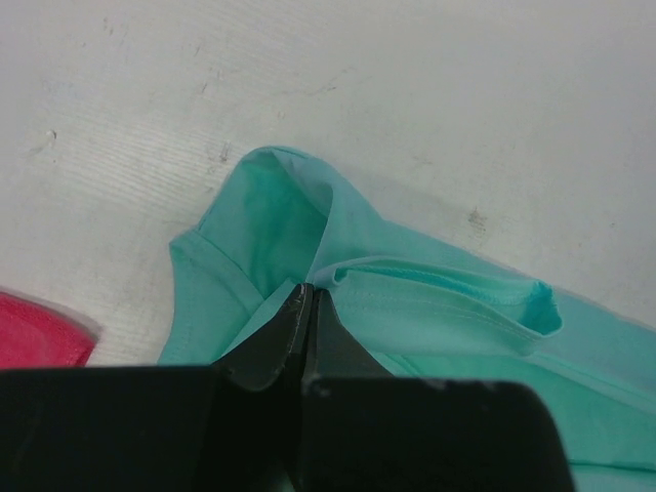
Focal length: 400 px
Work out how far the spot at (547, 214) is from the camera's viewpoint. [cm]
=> ~32.9 cm
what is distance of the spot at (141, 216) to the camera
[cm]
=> ~24.6 cm
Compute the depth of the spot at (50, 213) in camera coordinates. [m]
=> ~0.233 m
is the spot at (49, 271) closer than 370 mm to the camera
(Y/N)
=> Y
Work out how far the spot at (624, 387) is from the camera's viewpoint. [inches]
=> ~13.7 in
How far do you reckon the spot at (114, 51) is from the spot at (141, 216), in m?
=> ~0.097 m
